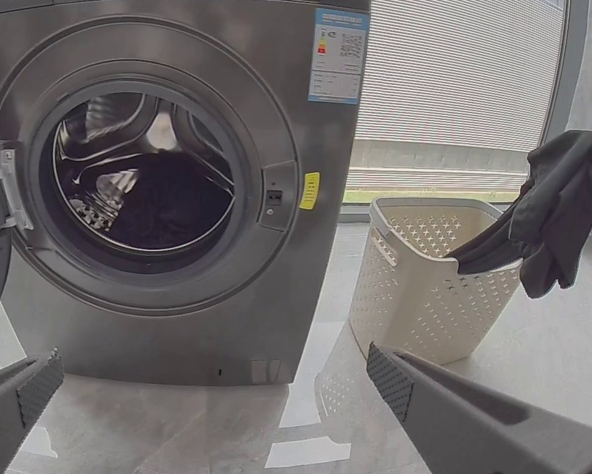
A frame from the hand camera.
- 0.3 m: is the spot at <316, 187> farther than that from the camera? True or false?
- True
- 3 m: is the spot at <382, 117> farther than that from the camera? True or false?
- False
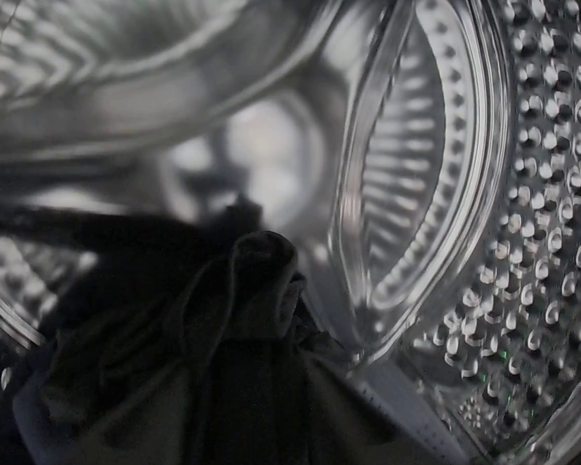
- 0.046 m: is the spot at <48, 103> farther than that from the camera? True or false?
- True
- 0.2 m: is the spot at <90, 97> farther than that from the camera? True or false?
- False
